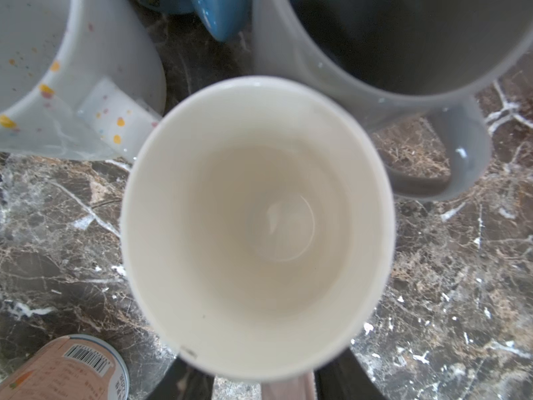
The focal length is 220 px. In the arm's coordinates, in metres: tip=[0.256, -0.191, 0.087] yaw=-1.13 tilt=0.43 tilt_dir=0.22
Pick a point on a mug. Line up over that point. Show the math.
Mug: pixel (29, 42)
Going straight down, the gripper lands at: (251, 265)
Gap right in the image ≈ -0.131 m
Gap up in the image ≈ 0.137 m
Image right, in the arm's axes = (cos(yaw), sin(yaw)) = (cos(-1.13), sin(-1.13)) = (0.427, -0.904)
Image up, in the arm's axes = (-sin(yaw), cos(yaw)) = (0.904, 0.427)
Move = gap right * image right + gap up * image up = -0.131 * (0.427, -0.904) + 0.137 * (0.904, 0.427) = (0.068, 0.177) m
Goal = tip + move = (0.256, -0.191) + (0.068, 0.177) = (0.324, -0.014) m
Length of the move = sqrt(0.068^2 + 0.177^2) = 0.190 m
Lined up before the move (within 0.02 m)? 0.190 >= 0.02, so no
